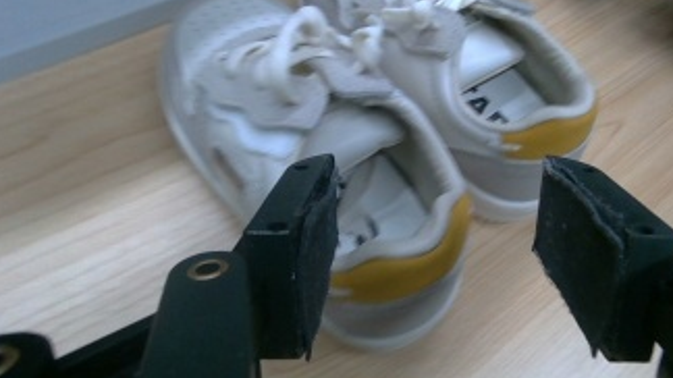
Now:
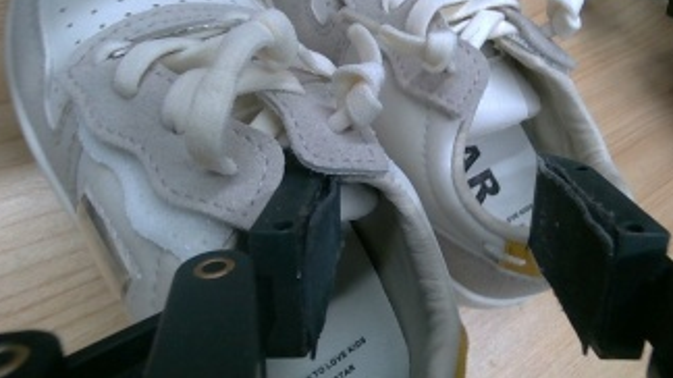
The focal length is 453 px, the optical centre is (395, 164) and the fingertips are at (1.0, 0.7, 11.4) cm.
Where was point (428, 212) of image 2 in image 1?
[438, 128]
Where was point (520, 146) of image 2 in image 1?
[519, 91]
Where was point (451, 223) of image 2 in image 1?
[459, 134]
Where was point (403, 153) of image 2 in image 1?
[415, 92]
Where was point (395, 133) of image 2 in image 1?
[410, 82]
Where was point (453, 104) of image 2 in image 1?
[442, 48]
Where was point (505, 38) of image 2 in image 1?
[477, 3]
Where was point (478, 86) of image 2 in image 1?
[458, 32]
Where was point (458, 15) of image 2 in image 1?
out of view
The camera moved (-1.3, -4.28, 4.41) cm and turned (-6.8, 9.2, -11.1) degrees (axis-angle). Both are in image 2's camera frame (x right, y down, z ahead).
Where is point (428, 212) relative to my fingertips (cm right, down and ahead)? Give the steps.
Match in image 1: (438, 128)
Lens distortion: small
Corrected for the turn = (438, 128) rotated by (6.8, -9.2, 11.1) degrees = (377, 76)
Parallax in y = 76 - 212 = -136 px
Pixels from centre = 76 - 164 = -88 px
Depth = (focal length * move down - pixels from centre * move ahead) / parallax = (453 * (-4.28) - (-88) * 4.41) / (-136) = (-1938.84 - (-388.08)) / (-136) = -1550.76 / (-136) = 11.4 cm
Right of the camera = (x - centre x) * depth / focal length = (428 - 395) * 11.4 / 453 = 0.8 cm
Down from the camera = (y - centre y) * depth / focal length = (212 - 164) * 11.4 / 453 = 1.2 cm
From the fingertips = (right, down, depth) - fingertips = (0.8, 1.2, 11.4) - (1.0, 0.7, 11.4) = (-0.2, 0.5, 0.0) cm
Between the fingers? yes
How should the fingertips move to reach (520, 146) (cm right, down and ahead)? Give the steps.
Match in image 1: (519, 91)
Lens distortion: small
Corrected for the turn = (519, 91) rotated by (6.8, -9.2, 11.1) degrees = (462, 56)
Parallax in y = 56 - 146 = -90 px
Pixels from centre = 56 - 164 = -108 px
Depth = (focal length * move down - pixels from centre * move ahead) / parallax = (453 * (-4.28) - (-108) * 4.41) / (-90) = (-1938.84 - (-476.28)) / (-90) = -1462.56 / (-90) = 16.3 cm
Right of the camera = (x - centre x) * depth / focal length = (520 - 395) * 16.3 / 453 = 4.5 cm
Down from the camera = (y - centre y) * depth / focal length = (146 - 164) * 16.3 / 453 = -0.6 cm
From the fingertips = (right, down, depth) - fingertips = (4.5, -0.6, 16.3) - (1.0, 0.7, 11.4) = (3.5, -1.3, 4.9) cm
Between the fingers? no
